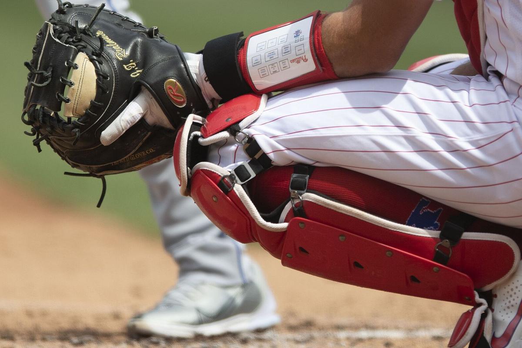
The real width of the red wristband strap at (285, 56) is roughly 0.12 meters.
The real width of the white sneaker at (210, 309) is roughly 0.10 meters.
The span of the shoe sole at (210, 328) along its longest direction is 0.29 meters.
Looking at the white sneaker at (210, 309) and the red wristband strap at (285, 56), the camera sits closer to the red wristband strap.
